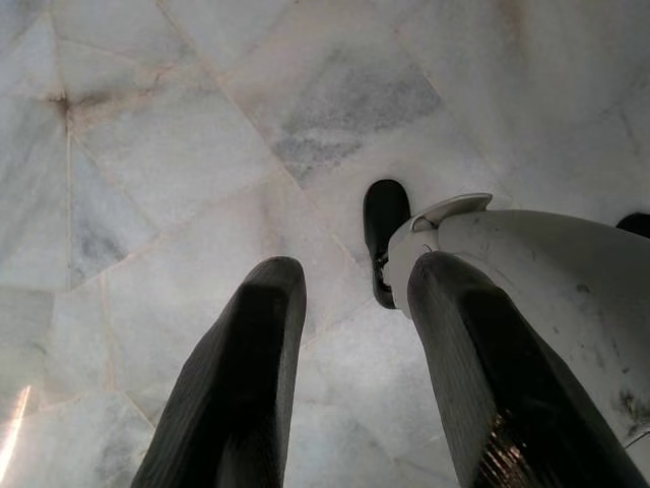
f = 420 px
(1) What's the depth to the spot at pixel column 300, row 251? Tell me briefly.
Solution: 0.674 m, roughly.
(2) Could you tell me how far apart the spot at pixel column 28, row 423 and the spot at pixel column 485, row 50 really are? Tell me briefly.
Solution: Best guess: 1.013 m.
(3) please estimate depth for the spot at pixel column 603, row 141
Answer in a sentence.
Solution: I'd estimate 0.618 m.
